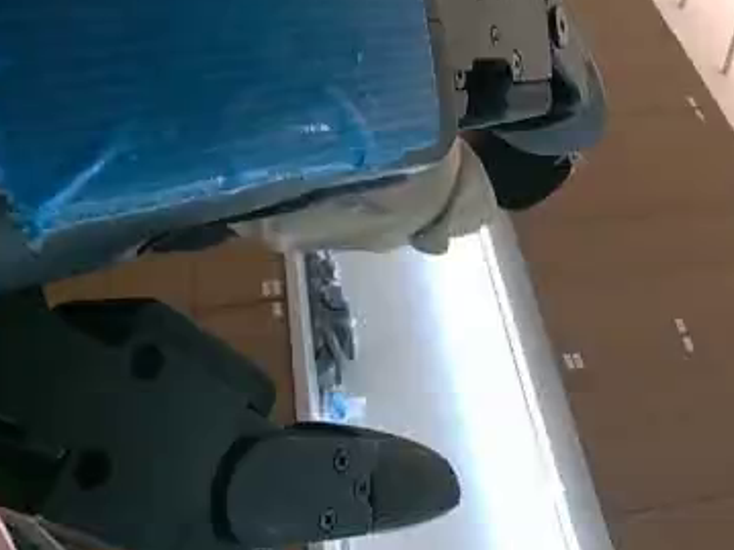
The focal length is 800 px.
| pixel [595, 281] depth value | 2.5 metres |
| estimated 3D distance, pixel [659, 444] to pixel [595, 281] | 0.6 metres |
| pixel [659, 444] depth from viewpoint | 2.1 metres |
